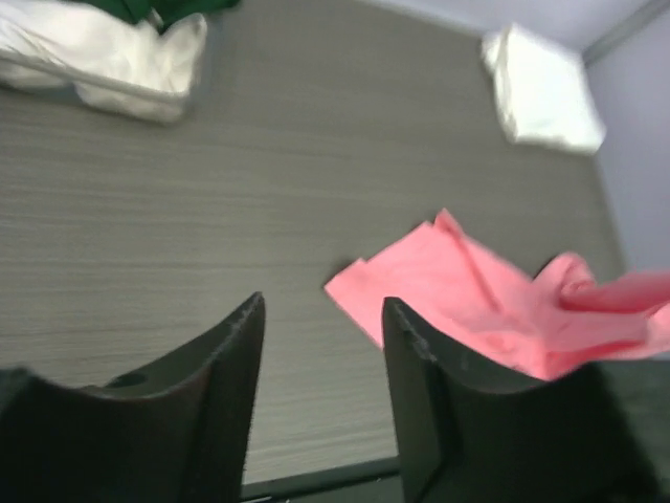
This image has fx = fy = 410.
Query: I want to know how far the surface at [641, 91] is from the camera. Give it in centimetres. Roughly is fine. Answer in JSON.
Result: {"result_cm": 80}
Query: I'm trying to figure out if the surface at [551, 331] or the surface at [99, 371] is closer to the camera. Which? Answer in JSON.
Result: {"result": "surface at [99, 371]"}
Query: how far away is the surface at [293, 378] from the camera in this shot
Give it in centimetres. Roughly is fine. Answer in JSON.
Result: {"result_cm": 46}
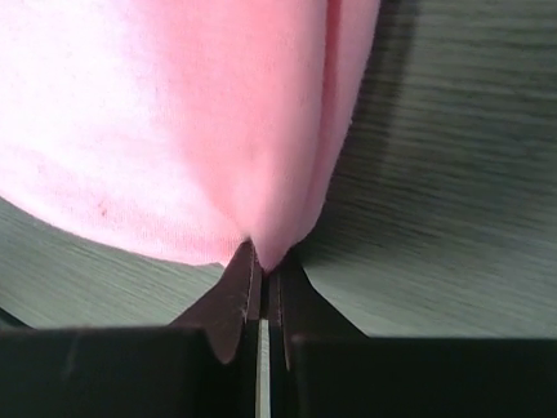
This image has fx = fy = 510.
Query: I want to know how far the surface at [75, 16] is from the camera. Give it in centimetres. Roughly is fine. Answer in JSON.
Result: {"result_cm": 13}
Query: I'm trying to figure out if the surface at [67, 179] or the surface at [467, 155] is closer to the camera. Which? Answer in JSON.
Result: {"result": "surface at [467, 155]"}
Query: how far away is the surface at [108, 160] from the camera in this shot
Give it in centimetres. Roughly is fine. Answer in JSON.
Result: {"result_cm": 15}
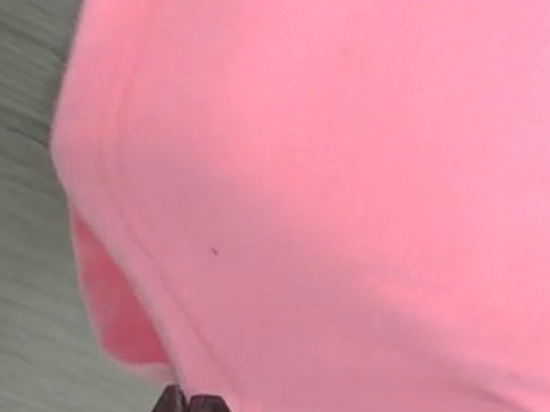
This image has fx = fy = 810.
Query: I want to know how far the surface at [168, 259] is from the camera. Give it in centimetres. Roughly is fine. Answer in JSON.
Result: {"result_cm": 30}
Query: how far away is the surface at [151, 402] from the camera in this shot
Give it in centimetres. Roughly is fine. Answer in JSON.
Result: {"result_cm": 31}
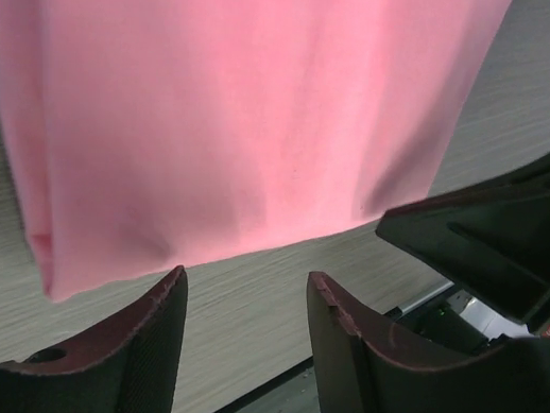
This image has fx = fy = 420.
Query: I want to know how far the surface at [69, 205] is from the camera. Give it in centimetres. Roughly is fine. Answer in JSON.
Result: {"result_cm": 13}
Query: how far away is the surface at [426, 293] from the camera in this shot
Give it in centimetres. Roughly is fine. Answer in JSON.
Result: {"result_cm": 46}
